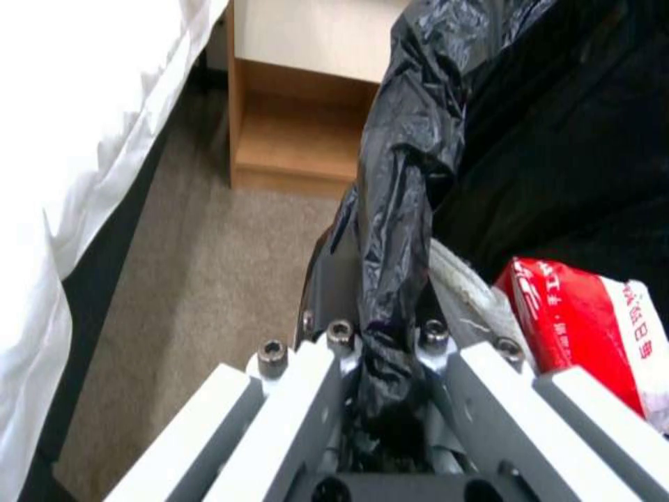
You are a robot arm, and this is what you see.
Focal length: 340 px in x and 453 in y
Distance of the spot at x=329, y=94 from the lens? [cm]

108.8 centimeters.

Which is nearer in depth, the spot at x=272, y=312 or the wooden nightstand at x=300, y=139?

The spot at x=272, y=312.

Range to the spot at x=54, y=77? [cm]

22.7 centimeters.

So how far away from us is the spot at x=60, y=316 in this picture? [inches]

9.5 inches.

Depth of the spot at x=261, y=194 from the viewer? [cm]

90.5 centimeters.

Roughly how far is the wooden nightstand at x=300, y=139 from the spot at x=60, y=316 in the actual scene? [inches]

30.5 inches.

